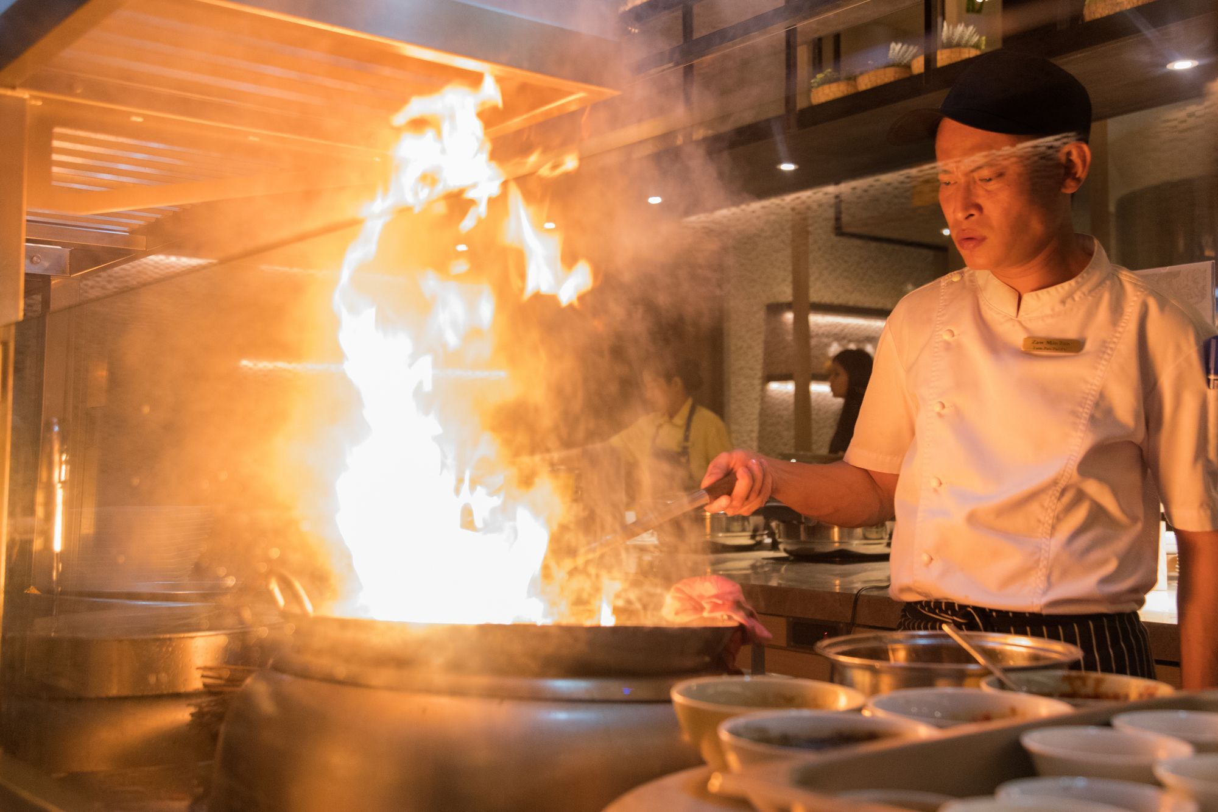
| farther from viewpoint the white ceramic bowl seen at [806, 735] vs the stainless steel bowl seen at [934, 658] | the stainless steel bowl |
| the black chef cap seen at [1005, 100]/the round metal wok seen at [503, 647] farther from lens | the black chef cap |
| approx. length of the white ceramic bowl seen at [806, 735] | 0.16 metres |
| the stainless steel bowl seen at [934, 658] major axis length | 0.23 metres |
